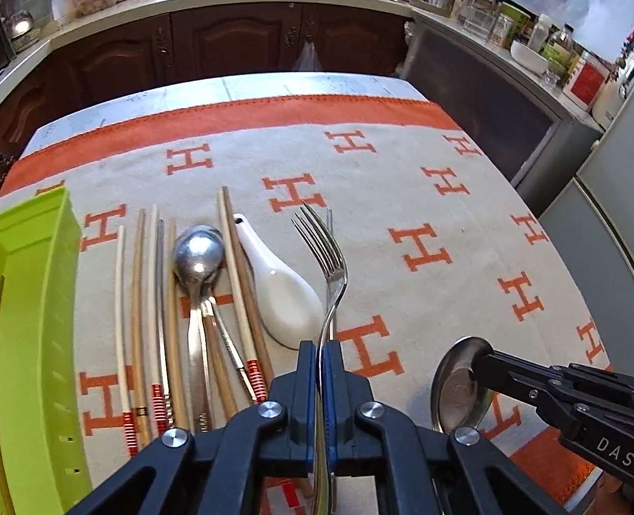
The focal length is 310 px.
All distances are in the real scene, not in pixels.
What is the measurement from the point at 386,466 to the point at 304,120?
359mm

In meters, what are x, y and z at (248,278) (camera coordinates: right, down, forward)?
(-0.049, 0.014, 0.210)

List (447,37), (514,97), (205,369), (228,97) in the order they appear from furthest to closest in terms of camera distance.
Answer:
1. (447,37)
2. (514,97)
3. (228,97)
4. (205,369)

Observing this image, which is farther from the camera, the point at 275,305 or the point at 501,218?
the point at 501,218

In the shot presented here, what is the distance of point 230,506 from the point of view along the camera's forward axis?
1.72 inches

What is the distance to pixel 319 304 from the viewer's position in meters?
0.203

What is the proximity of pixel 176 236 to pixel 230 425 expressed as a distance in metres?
0.191

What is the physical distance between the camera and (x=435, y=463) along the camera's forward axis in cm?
6.2

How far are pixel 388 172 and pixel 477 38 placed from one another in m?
0.707

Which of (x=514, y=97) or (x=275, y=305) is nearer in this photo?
(x=275, y=305)

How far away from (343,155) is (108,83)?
0.798 m

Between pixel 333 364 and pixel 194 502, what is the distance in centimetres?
6.6

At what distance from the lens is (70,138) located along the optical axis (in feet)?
0.948

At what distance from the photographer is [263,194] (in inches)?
10.41

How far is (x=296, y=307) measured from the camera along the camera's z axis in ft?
0.638

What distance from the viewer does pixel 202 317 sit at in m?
0.190

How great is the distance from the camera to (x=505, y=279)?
9.93 inches

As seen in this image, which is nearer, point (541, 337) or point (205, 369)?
point (205, 369)

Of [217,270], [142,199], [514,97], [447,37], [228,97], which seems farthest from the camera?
[447,37]

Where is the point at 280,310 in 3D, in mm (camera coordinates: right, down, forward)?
(-24, 34, 191)

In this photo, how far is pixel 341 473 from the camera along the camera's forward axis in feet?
0.212

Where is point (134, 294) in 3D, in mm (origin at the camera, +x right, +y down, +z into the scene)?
(-133, 25, 192)

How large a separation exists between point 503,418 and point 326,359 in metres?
0.178
